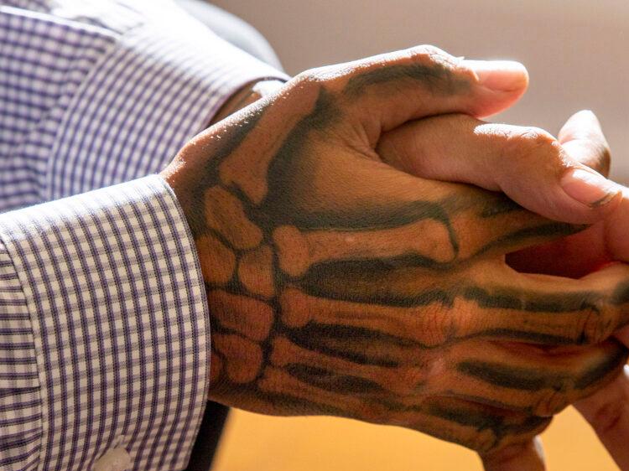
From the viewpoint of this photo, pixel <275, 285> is 327 mm away.
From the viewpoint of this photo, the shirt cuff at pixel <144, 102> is 403 mm away.
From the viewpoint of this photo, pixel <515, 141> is 321 mm away.
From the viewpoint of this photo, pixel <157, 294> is 321 mm away.
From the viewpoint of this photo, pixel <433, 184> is 332 mm away.
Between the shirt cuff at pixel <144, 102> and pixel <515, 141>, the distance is 132 mm.
